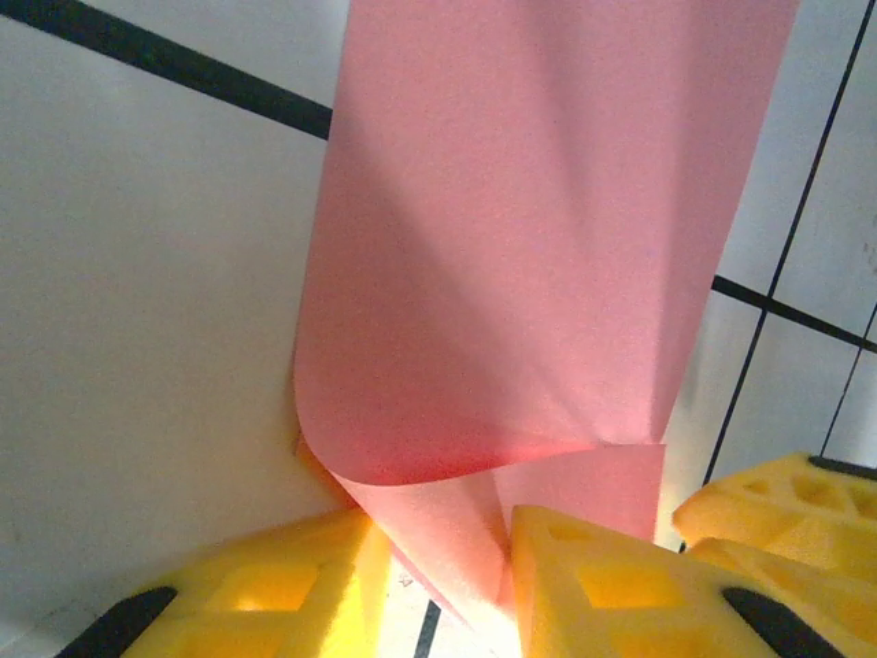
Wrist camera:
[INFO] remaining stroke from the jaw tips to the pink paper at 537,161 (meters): 0.027
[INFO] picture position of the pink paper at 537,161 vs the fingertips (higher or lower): higher
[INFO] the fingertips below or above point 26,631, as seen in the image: above
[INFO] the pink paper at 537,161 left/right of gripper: right
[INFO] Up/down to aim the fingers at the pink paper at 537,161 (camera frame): up
